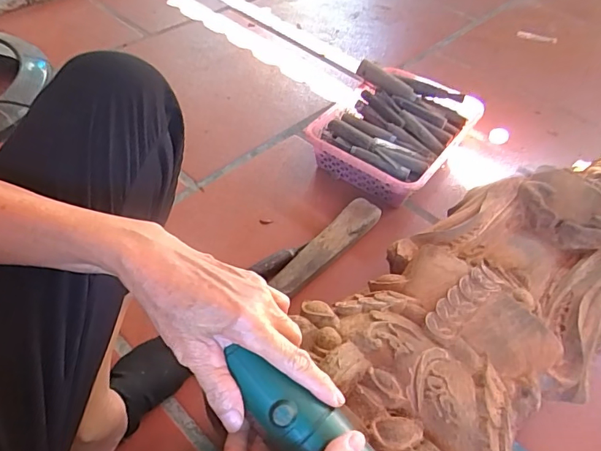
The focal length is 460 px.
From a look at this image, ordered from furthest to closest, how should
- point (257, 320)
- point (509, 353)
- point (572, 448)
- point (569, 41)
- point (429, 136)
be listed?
point (569, 41) > point (429, 136) > point (572, 448) > point (509, 353) > point (257, 320)

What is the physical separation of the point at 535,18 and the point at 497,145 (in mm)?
646

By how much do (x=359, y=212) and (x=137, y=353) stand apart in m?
0.403

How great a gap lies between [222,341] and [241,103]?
2.680 ft

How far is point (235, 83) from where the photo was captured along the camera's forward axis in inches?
42.49

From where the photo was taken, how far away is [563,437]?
1.930 ft

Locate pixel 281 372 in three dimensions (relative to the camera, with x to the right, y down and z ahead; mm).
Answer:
(-12, 97, 305)

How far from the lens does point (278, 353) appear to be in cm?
29.9

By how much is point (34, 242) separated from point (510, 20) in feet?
4.589

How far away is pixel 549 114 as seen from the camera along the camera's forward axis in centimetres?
104.5

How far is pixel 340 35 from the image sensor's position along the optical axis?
1246 millimetres

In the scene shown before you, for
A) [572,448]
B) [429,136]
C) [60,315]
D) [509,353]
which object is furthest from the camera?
[429,136]

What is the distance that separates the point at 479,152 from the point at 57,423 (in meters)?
0.877

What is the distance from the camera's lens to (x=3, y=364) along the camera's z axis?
34.3cm

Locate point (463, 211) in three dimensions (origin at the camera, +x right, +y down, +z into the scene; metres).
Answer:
(0.229, -0.019, 0.648)

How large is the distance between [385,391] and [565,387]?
0.226 m

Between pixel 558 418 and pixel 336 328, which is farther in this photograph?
pixel 558 418

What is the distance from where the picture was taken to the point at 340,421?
0.313m

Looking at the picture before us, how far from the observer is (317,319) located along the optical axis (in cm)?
45.8

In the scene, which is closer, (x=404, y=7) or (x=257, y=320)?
(x=257, y=320)

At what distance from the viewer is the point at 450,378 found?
41.6 cm

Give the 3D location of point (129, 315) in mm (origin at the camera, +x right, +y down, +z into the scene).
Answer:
(-236, 124, 633)
